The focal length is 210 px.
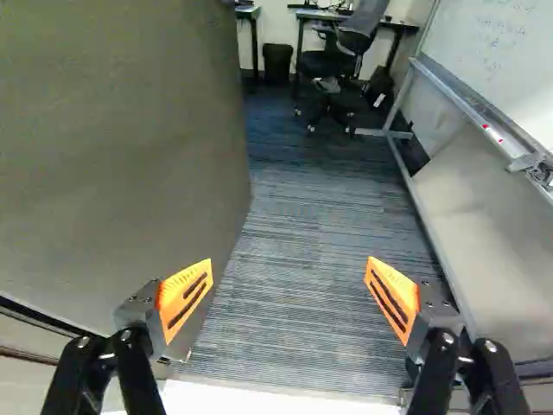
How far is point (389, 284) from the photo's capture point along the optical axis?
141 mm

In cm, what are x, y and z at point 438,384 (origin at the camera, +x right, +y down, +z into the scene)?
(6.3, 6.9, 8.2)

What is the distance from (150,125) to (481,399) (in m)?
0.57

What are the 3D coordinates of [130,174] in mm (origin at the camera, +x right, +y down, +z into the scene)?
(-299, -83, 396)

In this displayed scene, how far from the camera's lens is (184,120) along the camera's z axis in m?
0.53

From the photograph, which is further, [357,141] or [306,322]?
[357,141]

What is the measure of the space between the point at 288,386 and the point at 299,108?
2440 millimetres

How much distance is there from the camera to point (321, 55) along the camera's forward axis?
1780 mm

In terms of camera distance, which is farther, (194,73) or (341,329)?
(341,329)

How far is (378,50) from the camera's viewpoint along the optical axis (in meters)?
2.58

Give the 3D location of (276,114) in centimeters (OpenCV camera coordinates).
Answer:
(-9.5, -111.0, 222.6)

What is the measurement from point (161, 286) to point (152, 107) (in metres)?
0.43

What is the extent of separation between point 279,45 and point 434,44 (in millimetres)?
1956

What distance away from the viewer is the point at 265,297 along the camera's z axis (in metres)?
1.01

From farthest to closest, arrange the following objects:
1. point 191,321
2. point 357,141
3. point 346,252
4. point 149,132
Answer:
point 357,141 → point 346,252 → point 191,321 → point 149,132

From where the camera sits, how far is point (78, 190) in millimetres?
304

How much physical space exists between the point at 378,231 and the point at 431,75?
0.99 metres

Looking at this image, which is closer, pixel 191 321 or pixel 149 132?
pixel 149 132

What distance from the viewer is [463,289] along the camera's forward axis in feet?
3.26

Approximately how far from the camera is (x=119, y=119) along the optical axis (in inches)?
13.82

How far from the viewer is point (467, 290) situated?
3.201 feet

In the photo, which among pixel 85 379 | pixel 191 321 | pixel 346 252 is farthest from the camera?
pixel 346 252

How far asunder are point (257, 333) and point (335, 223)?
777mm
